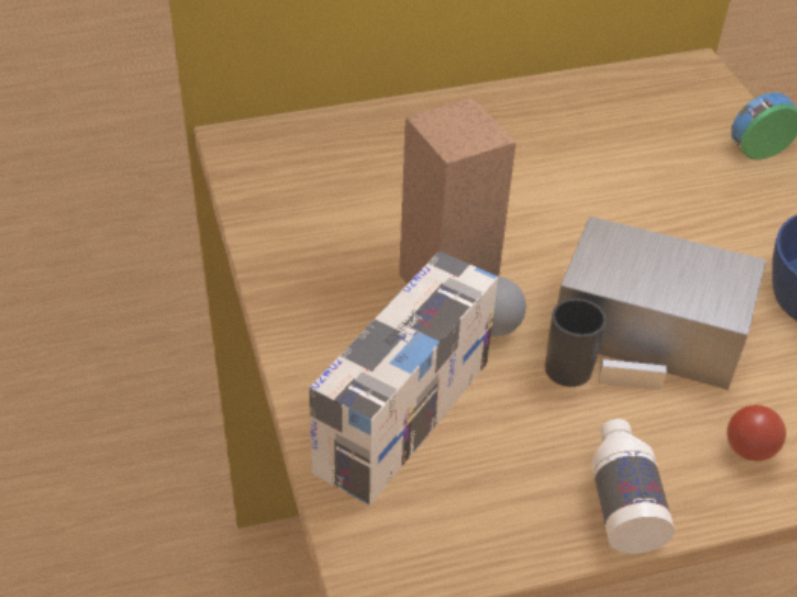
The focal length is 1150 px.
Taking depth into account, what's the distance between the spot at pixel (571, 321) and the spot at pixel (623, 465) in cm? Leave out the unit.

20.5

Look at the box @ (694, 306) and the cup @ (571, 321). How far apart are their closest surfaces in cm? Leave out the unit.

0.6

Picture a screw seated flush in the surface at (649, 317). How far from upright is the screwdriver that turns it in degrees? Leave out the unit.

89

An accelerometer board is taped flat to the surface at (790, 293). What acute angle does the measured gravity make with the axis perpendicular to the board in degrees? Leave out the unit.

78

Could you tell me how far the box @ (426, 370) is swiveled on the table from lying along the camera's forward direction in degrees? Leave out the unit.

31

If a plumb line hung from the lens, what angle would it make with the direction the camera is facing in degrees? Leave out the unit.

46

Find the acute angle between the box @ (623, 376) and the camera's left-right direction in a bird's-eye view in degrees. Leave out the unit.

6

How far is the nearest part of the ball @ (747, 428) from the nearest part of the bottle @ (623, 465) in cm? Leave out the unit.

8.7

